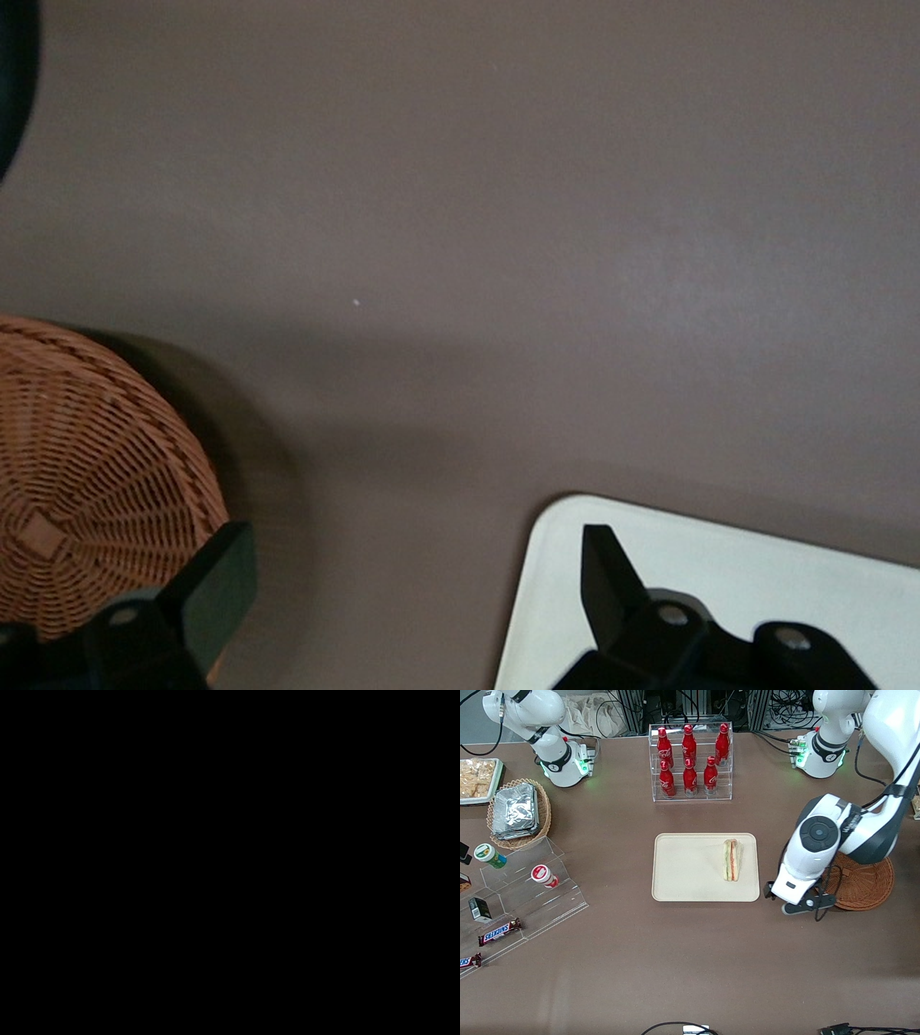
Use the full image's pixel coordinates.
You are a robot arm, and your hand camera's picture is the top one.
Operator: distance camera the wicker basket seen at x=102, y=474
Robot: 35.7 cm
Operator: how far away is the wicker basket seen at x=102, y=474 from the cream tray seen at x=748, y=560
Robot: 41.3 cm
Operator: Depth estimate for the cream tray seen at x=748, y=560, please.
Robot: 34.4 cm
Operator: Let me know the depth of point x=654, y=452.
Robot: 34.6 cm
